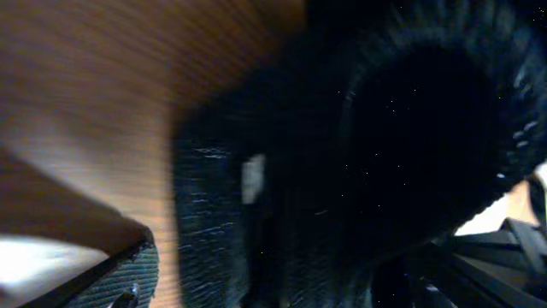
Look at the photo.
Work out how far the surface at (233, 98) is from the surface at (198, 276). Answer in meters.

I'd say 0.073 m.

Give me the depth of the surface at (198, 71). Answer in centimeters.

Looks like 9.1 cm.

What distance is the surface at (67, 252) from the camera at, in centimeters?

Around 7.8 cm.

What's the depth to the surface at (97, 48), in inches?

2.7 in.

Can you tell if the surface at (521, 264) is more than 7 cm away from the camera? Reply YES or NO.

YES.

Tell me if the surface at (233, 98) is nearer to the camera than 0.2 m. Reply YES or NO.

YES.

